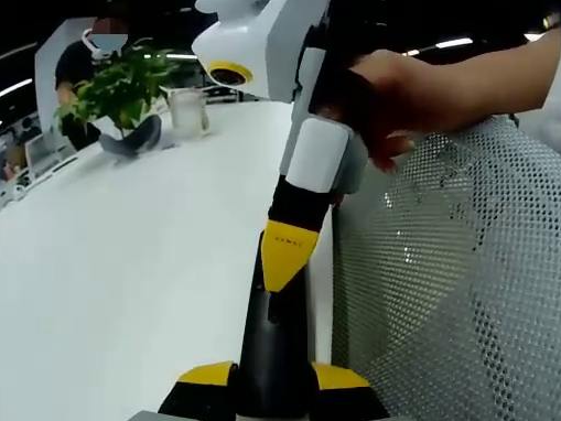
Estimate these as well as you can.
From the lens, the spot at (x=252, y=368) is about 9.8cm away.
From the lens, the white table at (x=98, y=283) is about 16.0cm away.
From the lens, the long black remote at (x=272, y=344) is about 11.0cm away.
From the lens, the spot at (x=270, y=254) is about 12.5cm away.
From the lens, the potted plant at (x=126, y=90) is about 43.8cm away.
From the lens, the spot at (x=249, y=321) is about 12.6cm away.
